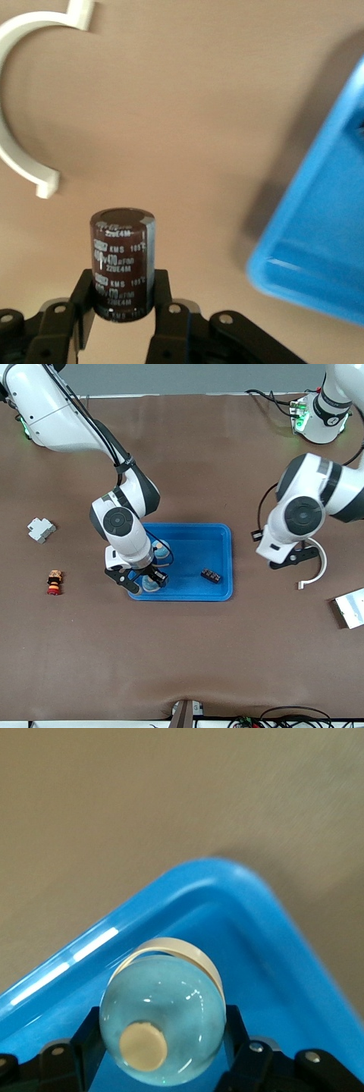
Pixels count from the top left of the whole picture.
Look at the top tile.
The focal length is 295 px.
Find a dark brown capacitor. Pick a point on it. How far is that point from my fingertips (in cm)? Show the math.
Where the fingertips would meet: at (124, 296), depth ≈ 16.4 cm
Dark brown capacitor: at (122, 257), depth ≈ 12.2 cm
Forward = object depth - fingertip depth = 12.2 - 16.4 = -4.2 cm
Right of the fingertips ≈ 0.2 cm
Down from the fingertips ≈ -3.2 cm
Straight-line distance = sqrt(forward^2 + right^2 + down^2) = sqrt((-4.2)^2 + 0.2^2 + (-3.2)^2) = 5.3 cm
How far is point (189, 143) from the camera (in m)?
0.291
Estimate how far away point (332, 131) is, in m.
0.234
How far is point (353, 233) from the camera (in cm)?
29.5
